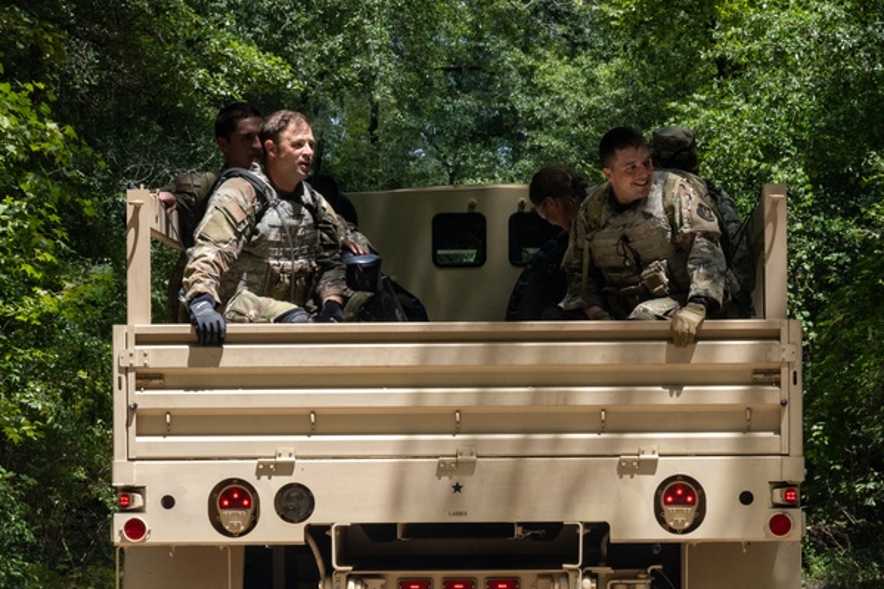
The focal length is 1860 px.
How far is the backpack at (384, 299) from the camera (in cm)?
831.2
